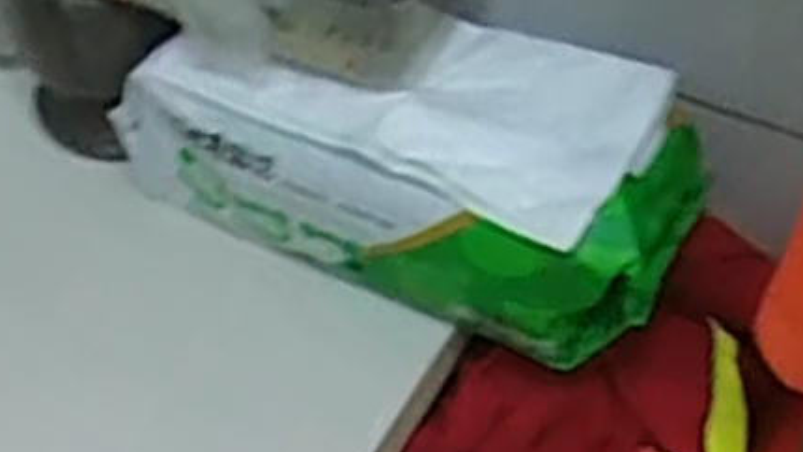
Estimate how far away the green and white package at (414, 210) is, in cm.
70.5
